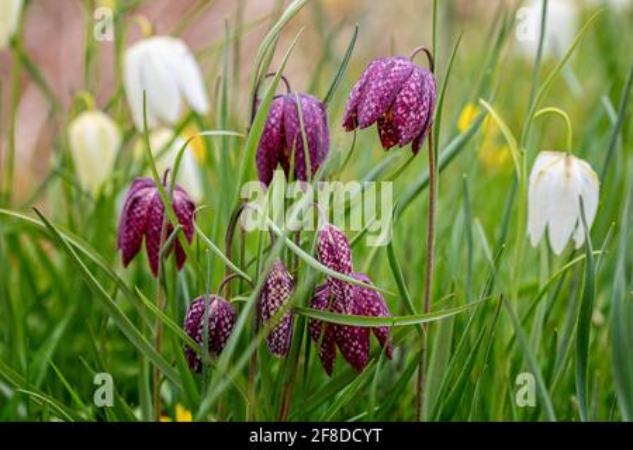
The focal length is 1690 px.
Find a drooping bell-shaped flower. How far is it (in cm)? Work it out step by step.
Location: (560, 198)
Edge pixels: (556, 253), (564, 153)
Span in the image = sqrt((564 - 556)^2 + (253 - 153)^2) = 100 px
Real span ≈ 4.3 cm
Depth = focal length * real span / span in the image = 1690 * 4.3 / 100 = 72.7 cm
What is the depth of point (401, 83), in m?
0.654
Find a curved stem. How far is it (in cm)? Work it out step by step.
Location: (428, 284)
Edge pixels: (419, 419), (431, 132)
Span in the image = sqrt((431 - 419)^2 + (419 - 132)^2) = 287 px
Real span ≈ 11.7 cm
Depth = focal length * real span / span in the image = 1690 * 11.7 / 287 = 68.9 cm
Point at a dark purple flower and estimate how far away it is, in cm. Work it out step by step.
Location: (349, 333)
Edge pixels: (329, 374), (359, 273)
Span in the image = sqrt((359 - 329)^2 + (374 - 273)^2) = 105 px
Real span ≈ 4.2 cm
Depth = focal length * real span / span in the image = 1690 * 4.2 / 105 = 67.6 cm
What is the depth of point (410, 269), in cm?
90.6
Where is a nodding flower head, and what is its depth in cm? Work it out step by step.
Location: (293, 138)
Edge pixels: (266, 184), (310, 96)
Span in the image = sqrt((310 - 266)^2 + (184 - 96)^2) = 98 px
Real span ≈ 3.9 cm
Depth = focal length * real span / span in the image = 1690 * 3.9 / 98 = 67.3 cm
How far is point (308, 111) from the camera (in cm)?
65.9
